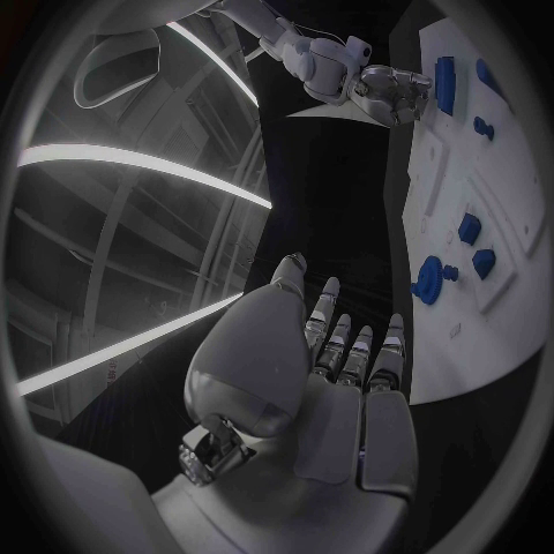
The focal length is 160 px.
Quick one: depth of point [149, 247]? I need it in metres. Around 1.50 meters.
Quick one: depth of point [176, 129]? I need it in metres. Around 1.41 meters.
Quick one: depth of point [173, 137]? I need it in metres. Around 1.43 meters.
